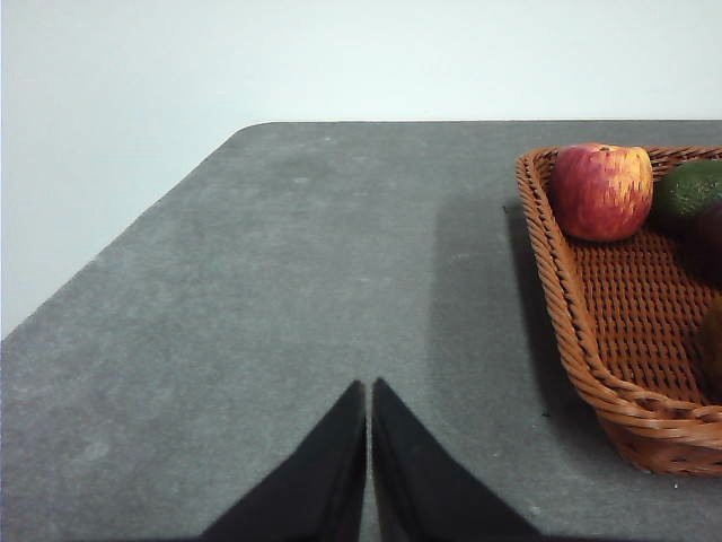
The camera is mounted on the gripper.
i need the depth for the spot at pixel column 579, row 114
(A) 15.4 inches
(B) 27.0 inches
(B) 27.0 inches
i need the depth for the spot at pixel column 377, row 123
(A) 50.0 inches
(B) 88.3 inches
(C) 156.1 inches
(D) 28.3 inches
(D) 28.3 inches
i need the depth for the spot at pixel column 279, row 378
(A) 5.4 inches
(B) 11.6 inches
(B) 11.6 inches
i need the depth for the spot at pixel column 85, row 174
(A) 51.2 inches
(B) 31.6 inches
(B) 31.6 inches
